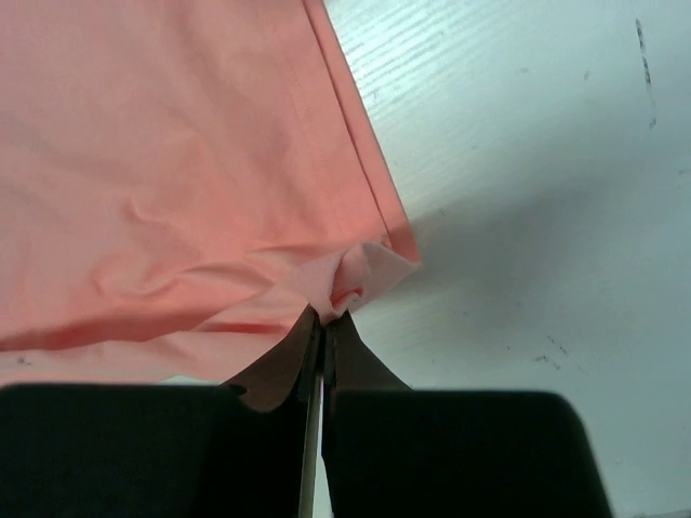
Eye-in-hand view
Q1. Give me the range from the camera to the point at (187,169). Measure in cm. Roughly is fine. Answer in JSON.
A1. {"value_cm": 25}

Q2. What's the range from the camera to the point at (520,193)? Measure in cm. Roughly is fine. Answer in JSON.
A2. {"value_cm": 21}

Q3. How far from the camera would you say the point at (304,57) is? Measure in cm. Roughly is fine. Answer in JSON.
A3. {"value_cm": 21}

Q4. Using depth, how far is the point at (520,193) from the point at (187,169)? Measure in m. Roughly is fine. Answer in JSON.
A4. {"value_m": 0.18}

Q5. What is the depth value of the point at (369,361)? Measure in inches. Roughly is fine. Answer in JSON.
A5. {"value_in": 4}

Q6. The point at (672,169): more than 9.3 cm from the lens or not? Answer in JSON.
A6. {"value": true}

